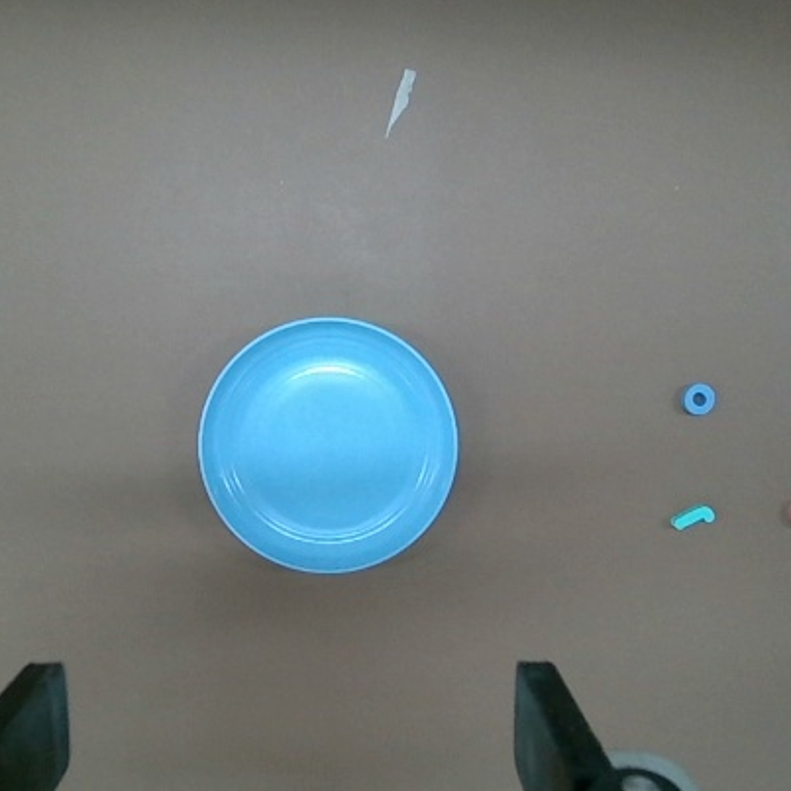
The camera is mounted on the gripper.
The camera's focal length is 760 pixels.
How far away along the pointing direction is the blue plate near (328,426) from the gripper fingertips? In metres, please. Format: JSON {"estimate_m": 0.435}
